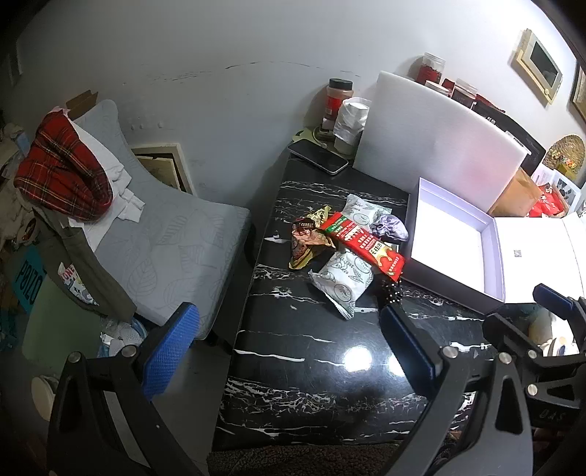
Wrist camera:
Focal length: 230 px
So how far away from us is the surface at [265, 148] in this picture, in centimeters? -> Estimated at 70 centimeters.
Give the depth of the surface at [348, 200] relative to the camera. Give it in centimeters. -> Somewhere near 40 centimeters.
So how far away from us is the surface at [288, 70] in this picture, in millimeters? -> 482 millimeters, roughly.
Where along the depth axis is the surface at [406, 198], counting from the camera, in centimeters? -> Somewhere near 46 centimeters.
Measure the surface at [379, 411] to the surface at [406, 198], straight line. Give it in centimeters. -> Somewhere around 43 centimeters.
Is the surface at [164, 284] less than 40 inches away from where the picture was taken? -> yes
